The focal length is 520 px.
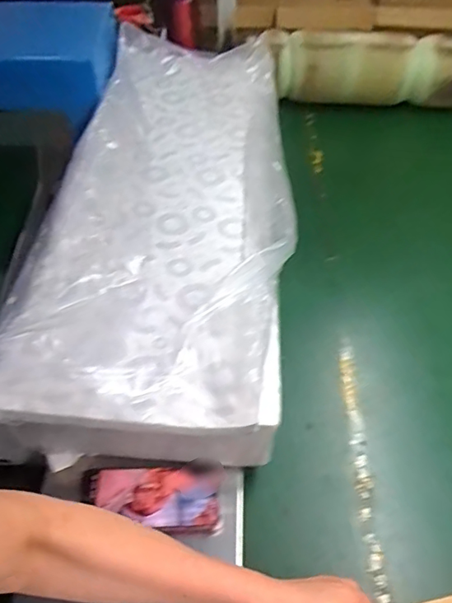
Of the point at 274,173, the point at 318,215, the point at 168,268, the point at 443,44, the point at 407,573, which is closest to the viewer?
the point at 407,573

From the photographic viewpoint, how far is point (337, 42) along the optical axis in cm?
124.6

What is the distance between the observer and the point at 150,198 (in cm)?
82.3

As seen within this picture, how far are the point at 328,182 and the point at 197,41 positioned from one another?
45.9 cm

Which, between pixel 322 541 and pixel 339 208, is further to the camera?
pixel 339 208

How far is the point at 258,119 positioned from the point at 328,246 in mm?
260

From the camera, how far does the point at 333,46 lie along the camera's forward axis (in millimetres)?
1245

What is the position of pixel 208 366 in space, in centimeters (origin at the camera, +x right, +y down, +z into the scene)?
(-2.0, 7.6, 58.9)

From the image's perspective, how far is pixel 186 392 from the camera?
1.835ft

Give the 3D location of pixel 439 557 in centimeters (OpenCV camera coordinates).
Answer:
(25.0, 29.9, 57.0)

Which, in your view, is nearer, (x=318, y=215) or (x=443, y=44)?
(x=318, y=215)

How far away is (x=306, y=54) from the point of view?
1.234 m

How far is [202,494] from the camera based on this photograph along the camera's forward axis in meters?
0.576

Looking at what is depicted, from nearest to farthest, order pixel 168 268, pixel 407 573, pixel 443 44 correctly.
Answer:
pixel 407 573
pixel 168 268
pixel 443 44

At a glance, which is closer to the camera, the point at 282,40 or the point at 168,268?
the point at 168,268

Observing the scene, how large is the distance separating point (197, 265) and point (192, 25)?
735 millimetres

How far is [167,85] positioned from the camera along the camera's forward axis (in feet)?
3.613

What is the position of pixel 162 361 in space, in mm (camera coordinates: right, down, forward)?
(-70, 67, 568)

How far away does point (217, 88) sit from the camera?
3.546 ft

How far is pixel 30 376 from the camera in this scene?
533mm

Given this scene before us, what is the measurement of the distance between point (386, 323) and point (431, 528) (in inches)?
13.72

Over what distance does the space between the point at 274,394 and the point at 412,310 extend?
0.411 meters

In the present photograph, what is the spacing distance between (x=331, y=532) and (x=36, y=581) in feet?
1.205
